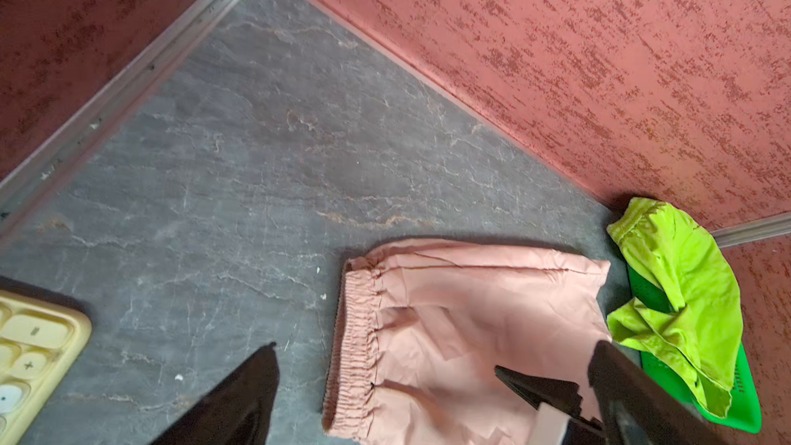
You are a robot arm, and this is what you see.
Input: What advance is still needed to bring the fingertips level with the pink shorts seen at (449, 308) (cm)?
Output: 24.2
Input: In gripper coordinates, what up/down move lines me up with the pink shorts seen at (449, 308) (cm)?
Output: down by 24.1
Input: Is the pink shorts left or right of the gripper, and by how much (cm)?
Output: right by 2.3
